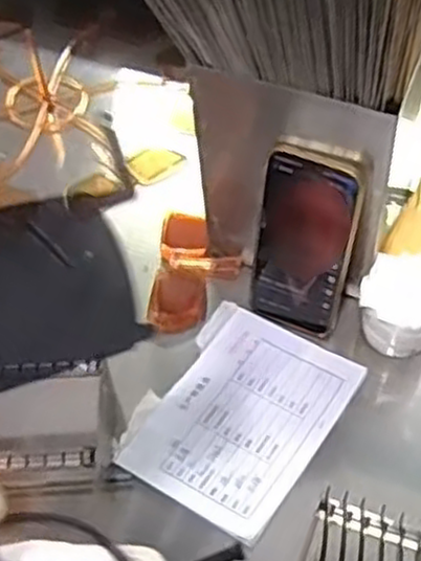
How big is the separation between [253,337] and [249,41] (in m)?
0.24

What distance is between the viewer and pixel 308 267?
2.019ft

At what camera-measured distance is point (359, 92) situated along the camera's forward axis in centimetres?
51.5

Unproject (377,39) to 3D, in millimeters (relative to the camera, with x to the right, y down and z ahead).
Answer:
(101, -141, 474)

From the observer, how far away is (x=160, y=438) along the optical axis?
0.60 meters

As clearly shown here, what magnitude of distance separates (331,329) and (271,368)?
0.204 feet

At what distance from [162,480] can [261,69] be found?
0.30m

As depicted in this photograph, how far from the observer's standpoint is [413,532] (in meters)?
0.53

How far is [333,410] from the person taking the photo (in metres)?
0.60

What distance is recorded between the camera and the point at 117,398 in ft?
2.04

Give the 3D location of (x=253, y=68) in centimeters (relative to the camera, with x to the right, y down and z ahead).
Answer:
(3.1, -13.8, 53.5)

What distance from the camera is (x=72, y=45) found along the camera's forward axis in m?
0.90

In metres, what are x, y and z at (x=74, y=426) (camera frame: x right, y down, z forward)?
(-0.108, 0.119, 0.625)

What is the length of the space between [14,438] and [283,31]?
35.4cm

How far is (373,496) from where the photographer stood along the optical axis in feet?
1.86

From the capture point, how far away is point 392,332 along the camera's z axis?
24.66 inches
